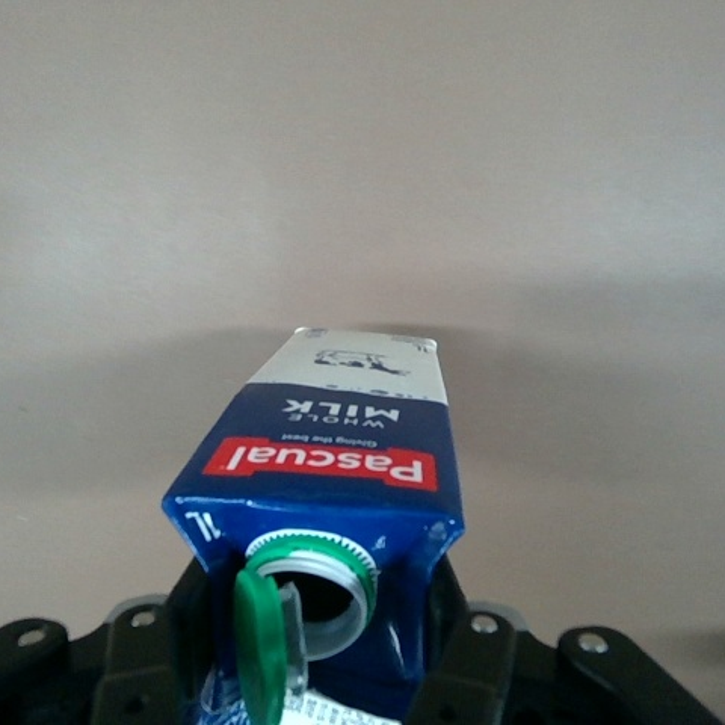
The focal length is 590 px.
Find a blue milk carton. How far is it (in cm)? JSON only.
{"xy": [314, 505], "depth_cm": 12.5}
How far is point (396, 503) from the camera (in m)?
0.128
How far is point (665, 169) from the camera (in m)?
0.391
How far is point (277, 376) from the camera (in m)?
0.206
